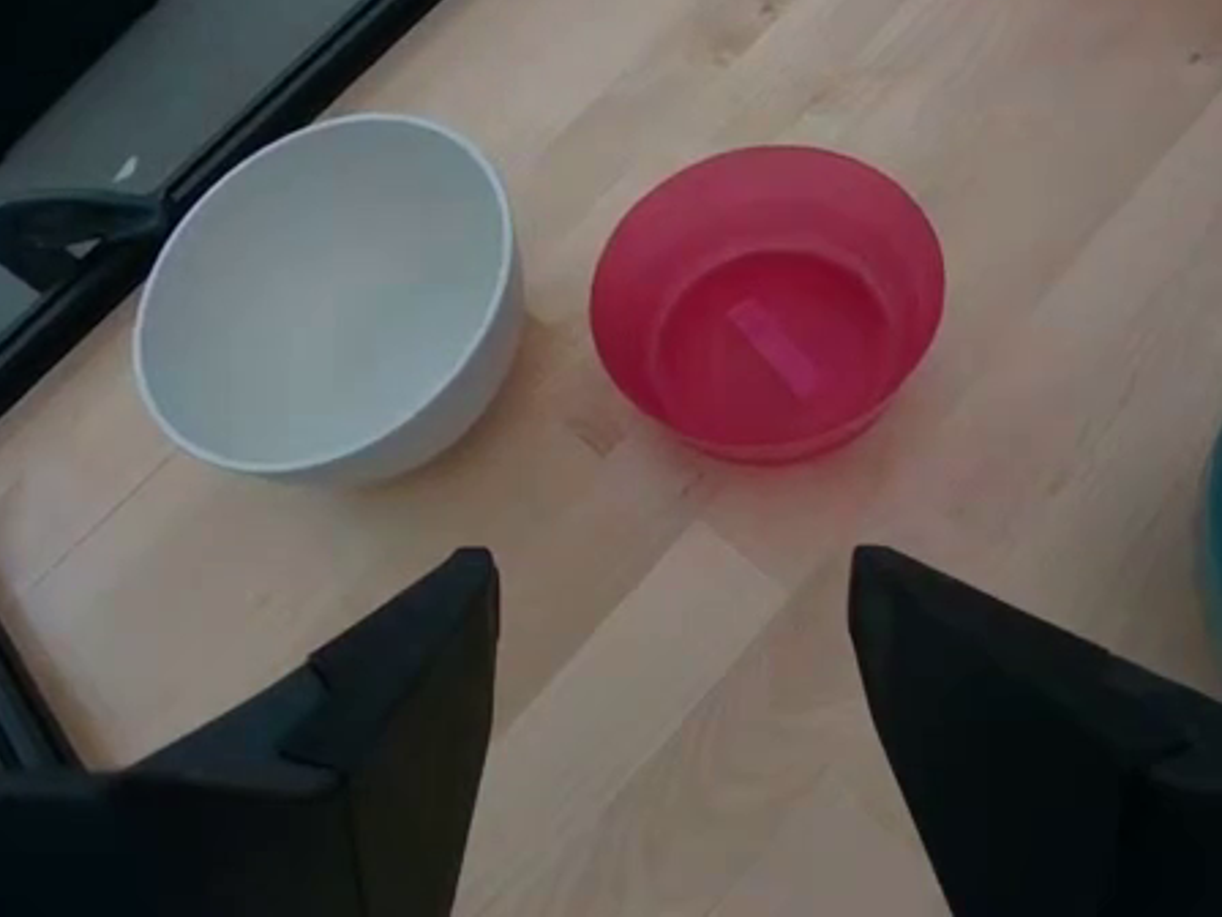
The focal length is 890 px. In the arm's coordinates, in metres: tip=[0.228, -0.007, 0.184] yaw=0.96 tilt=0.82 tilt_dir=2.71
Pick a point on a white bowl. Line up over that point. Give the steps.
White bowl: pixel (328, 290)
Going straight down, the gripper lands at: (753, 757)
Error right in the picture ≈ -0.167 m
Error up in the picture ≈ 0.195 m
Picture right, in the arm's axes = (cos(yaw), sin(yaw)) = (cos(0.96), sin(0.96)) = (0.574, 0.819)
Picture up, in the arm's axes = (-sin(yaw), cos(yaw)) = (-0.819, 0.574)
Move = error right · picture right + error up · picture up = -0.167 · (0.574, 0.819) + 0.195 · (-0.819, 0.574) = (-0.256, -0.025) m
Goal = tip + move = (0.228, -0.007) + (-0.256, -0.025) = (-0.028, -0.032) m
Length of the move = √((-0.256)² + (-0.025)²) = 0.257 m
Lined up before moving (within 0.02 m)? 0.257 ≥ 0.02, so no
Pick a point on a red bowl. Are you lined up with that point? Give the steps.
Red bowl: pixel (767, 301)
Going straight down, the gripper lands at: (753, 757)
Error right in the picture ≈ 0.019 m
Error up in the picture ≈ 0.166 m
Picture right, in the arm's axes = (cos(yaw), sin(yaw)) = (cos(0.96), sin(0.96)) = (0.574, 0.819)
Picture up, in the arm's axes = (-sin(yaw), cos(yaw)) = (-0.819, 0.574)
Move = error right · picture right + error up · picture up = 0.019 · (0.574, 0.819) + 0.166 · (-0.819, 0.574) = (-0.125, 0.111) m
Goal = tip + move = (0.228, -0.007) + (-0.125, 0.111) = (0.103, 0.104) m
Length of the move = √((-0.125)² + 0.111²) = 0.167 m
Lined up (within 0.02 m)? 0.167 ≥ 0.02, so no
